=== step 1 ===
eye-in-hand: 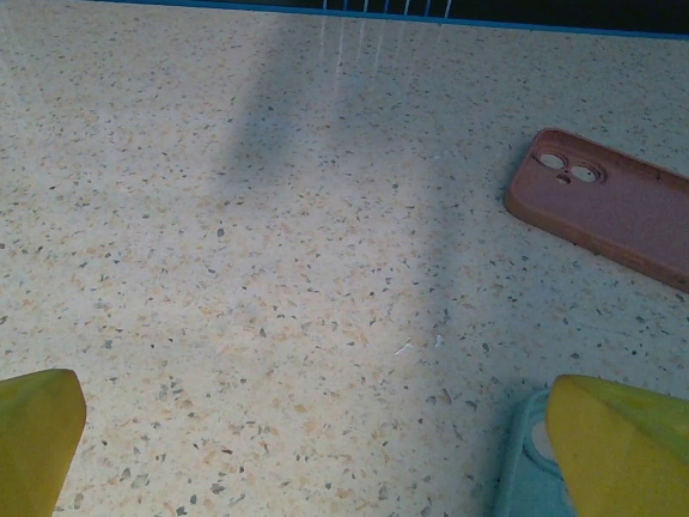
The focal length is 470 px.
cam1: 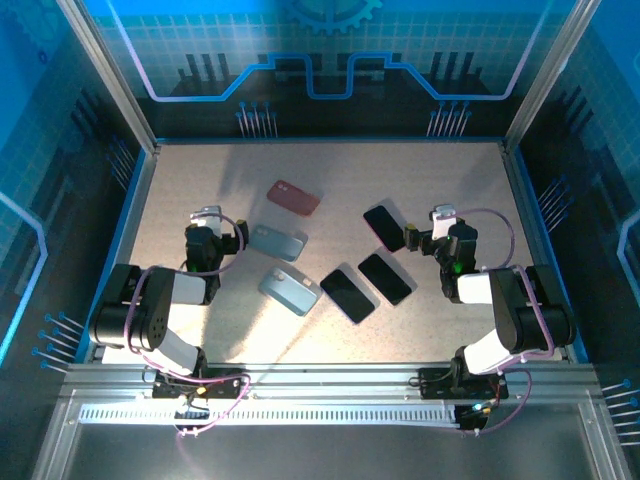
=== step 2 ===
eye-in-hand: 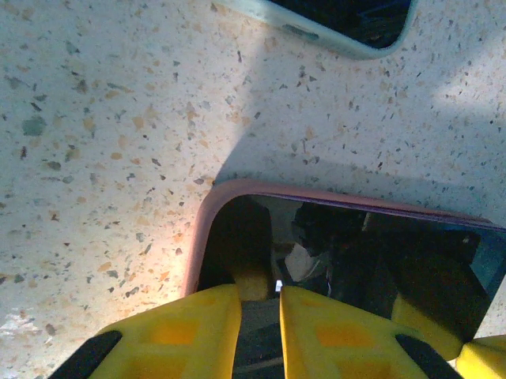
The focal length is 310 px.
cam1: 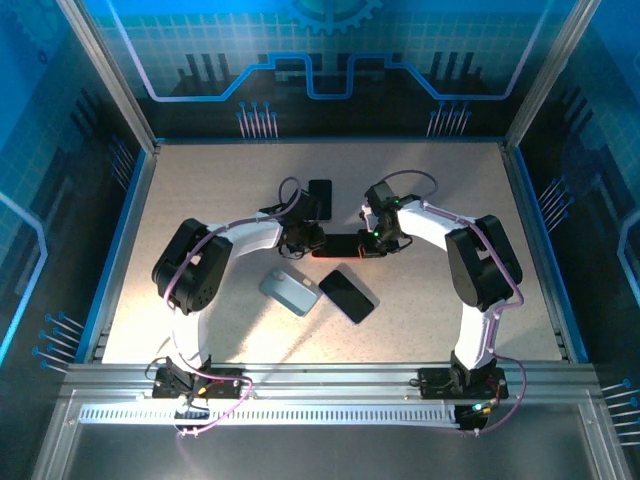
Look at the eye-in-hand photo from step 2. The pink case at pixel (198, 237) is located 1.1 inches from the end effector's fingertips.
